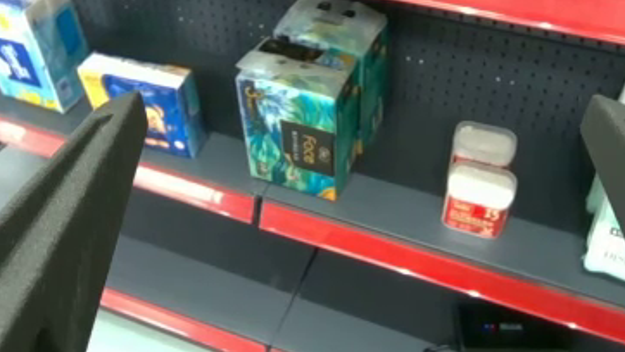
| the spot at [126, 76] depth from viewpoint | 0.741 meters |
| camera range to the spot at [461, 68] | 0.817 meters |
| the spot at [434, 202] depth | 0.776 meters |
